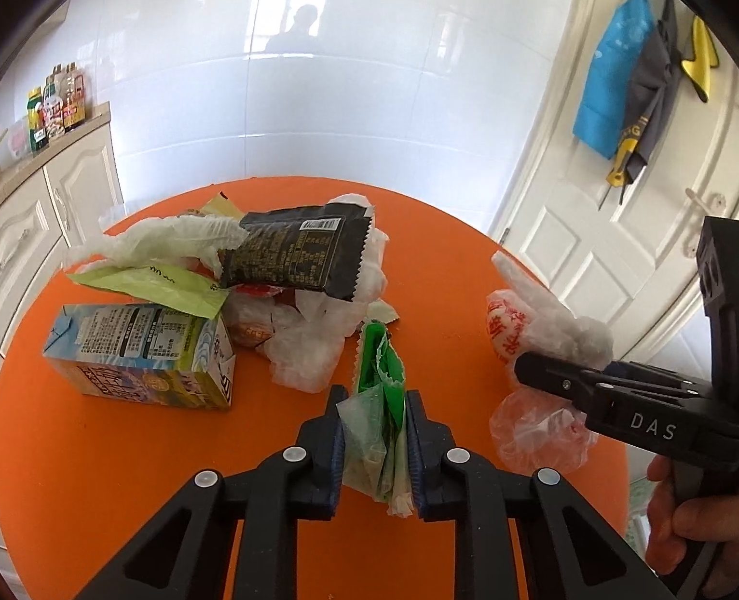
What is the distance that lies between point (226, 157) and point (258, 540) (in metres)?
1.09

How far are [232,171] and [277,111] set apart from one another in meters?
0.27

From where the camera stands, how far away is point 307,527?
141 millimetres

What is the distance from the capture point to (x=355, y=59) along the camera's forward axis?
2.197 ft

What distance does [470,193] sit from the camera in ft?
3.28

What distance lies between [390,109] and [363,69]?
15.5 centimetres

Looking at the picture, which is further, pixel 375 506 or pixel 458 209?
pixel 458 209

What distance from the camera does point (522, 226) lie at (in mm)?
1088

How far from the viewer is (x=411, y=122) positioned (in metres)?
0.82

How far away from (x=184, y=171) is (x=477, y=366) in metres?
1.10

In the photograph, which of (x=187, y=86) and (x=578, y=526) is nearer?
(x=578, y=526)

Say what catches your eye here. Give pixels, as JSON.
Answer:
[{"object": "milk carton", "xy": [141, 355]}, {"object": "orange round table", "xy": [131, 466]}, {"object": "yellow-green wrapper", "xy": [155, 287]}, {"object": "white door", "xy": [613, 235]}, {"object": "black snack packet", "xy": [295, 255]}, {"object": "crumpled green wrapper", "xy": [377, 365]}]

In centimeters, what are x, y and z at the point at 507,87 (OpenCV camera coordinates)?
(43.7, -68.2, 70.7)

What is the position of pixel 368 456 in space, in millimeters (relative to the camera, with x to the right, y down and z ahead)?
(0, 52, 90)

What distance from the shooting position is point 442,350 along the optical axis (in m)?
0.24

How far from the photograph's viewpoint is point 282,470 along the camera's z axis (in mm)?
66

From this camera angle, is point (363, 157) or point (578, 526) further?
point (363, 157)

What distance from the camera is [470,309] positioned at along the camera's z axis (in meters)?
0.27
